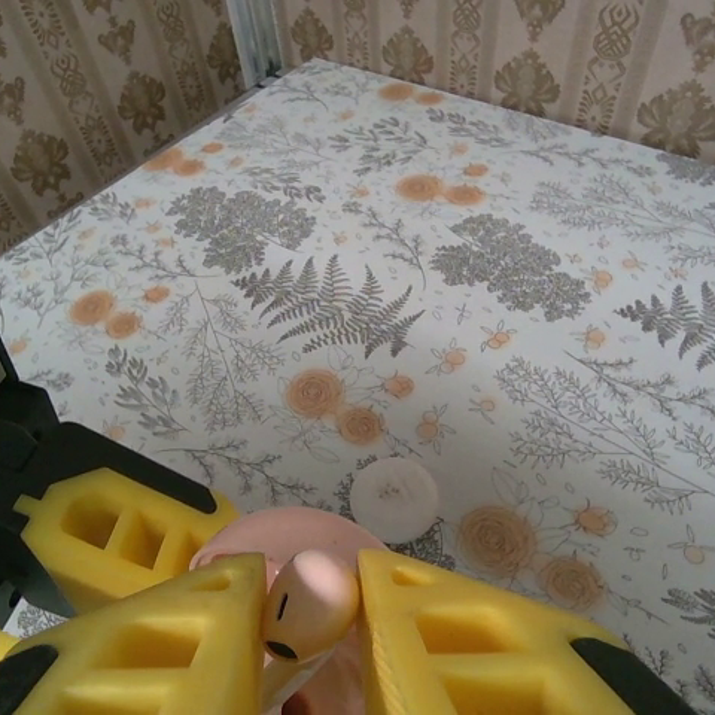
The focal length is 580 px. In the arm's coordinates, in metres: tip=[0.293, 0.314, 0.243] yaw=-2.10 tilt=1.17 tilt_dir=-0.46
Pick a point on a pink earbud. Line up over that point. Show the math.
Pink earbud: pixel (307, 605)
Where the gripper would land: (311, 578)
Offset right in the image ~ 0.001 m
Offset up in the image ~ -0.008 m
Image right, in the arm's axes = (cos(yaw), sin(yaw)) = (cos(-2.10), sin(-2.10)) = (-0.505, -0.863)
Image up, in the arm's axes = (-sin(yaw), cos(yaw)) = (0.863, -0.505)
Move = offset right * image right + offset up * image up = 0.001 * (-0.505, -0.863) + (-0.008) * (0.863, -0.505) = (-0.007, 0.003) m
New position = tip + move = (0.293, 0.314) + (-0.007, 0.003) = (0.286, 0.317) m
Distance to move = sqrt((-0.007)**2 + 0.003**2) = 0.008 m
Lined up already (within 0.02 m)? 0.008 < 0.02, so yes
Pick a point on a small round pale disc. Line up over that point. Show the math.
Small round pale disc: pixel (395, 496)
Where the gripper would land: (311, 578)
Offset right in the image ~ 0.019 m
Offset up in the image ~ 0.120 m
Image right, in the arm's axes = (cos(yaw), sin(yaw)) = (cos(-2.10), sin(-2.10)) = (-0.505, -0.863)
Image up, in the arm's axes = (-sin(yaw), cos(yaw)) = (0.863, -0.505)
Move = offset right * image right + offset up * image up = 0.019 * (-0.505, -0.863) + 0.120 * (0.863, -0.505) = (0.094, -0.077) m
New position = tip + move = (0.293, 0.314) + (0.094, -0.077) = (0.387, 0.237) m
Distance to move = sqrt(0.094**2 + (-0.077)**2) = 0.122 m
Lined up already (within 0.02 m)? 0.122 >= 0.02, so no
